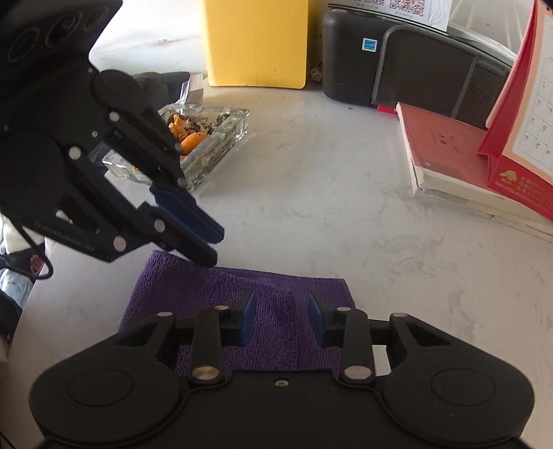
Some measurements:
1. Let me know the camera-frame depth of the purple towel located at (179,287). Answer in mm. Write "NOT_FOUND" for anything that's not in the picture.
The camera is 161 mm from the purple towel located at (179,287).
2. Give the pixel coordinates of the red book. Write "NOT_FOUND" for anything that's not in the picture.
(442,149)
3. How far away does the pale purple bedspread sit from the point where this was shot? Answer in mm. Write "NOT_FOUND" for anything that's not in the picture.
NOT_FOUND
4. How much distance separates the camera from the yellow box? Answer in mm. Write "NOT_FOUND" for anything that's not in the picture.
The depth is 346 mm.
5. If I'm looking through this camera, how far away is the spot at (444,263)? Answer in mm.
It's roughly 205 mm from the lens.
